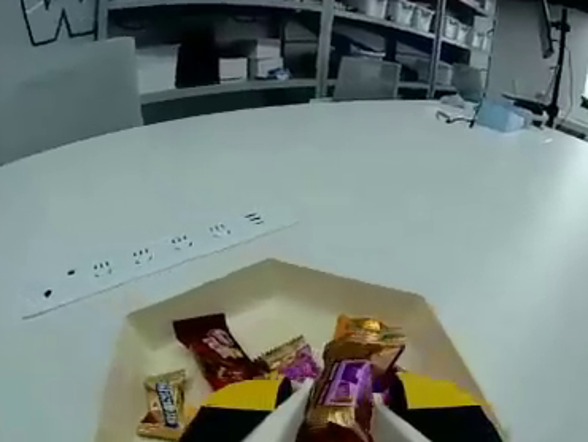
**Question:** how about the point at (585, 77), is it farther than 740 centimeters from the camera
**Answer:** No.

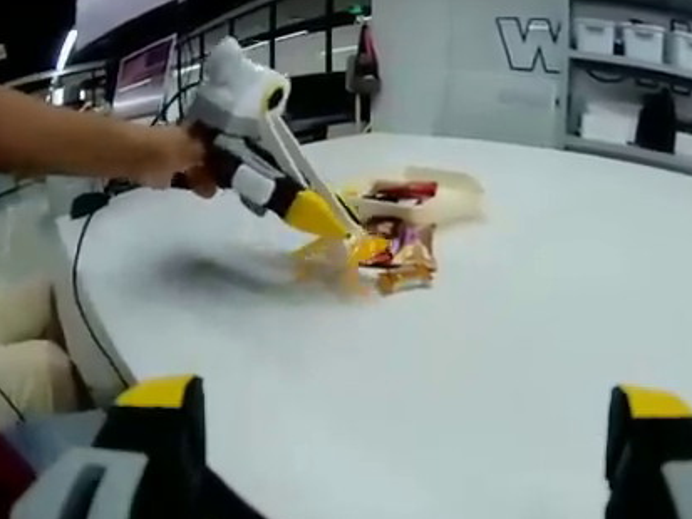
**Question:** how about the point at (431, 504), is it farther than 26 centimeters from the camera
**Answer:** No.

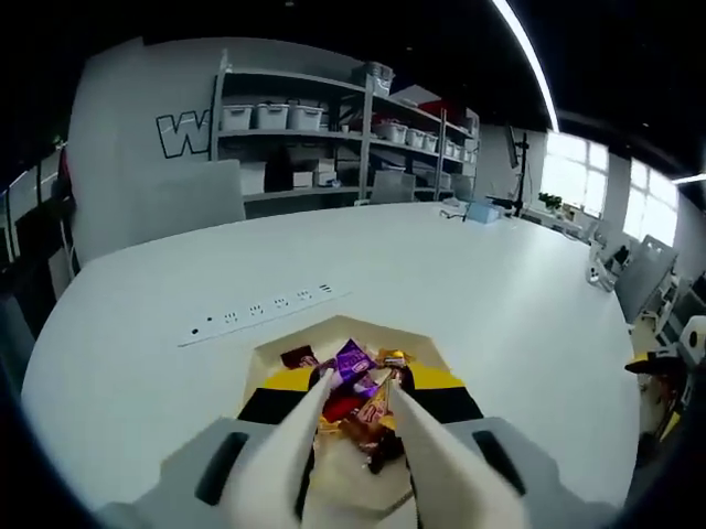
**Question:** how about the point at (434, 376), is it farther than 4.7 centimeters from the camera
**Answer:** Yes.

